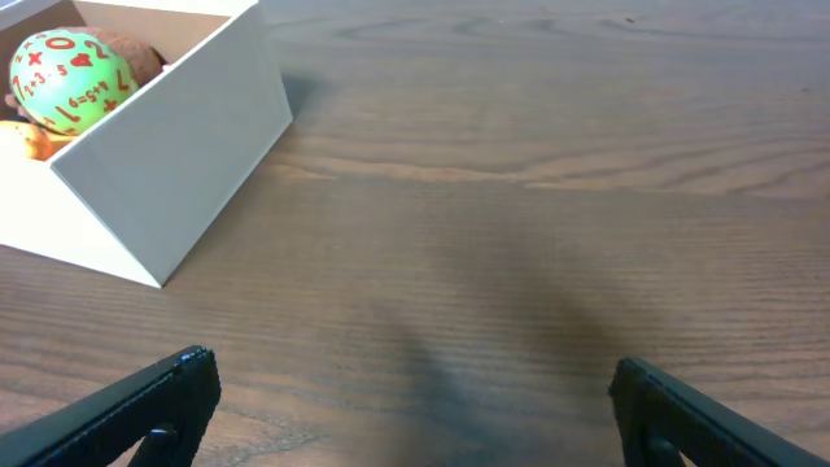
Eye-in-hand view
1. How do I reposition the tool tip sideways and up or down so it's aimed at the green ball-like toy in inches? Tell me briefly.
Jog 8.0 inches left and 1.9 inches up.
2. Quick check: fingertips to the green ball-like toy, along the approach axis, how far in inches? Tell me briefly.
7.5 inches.
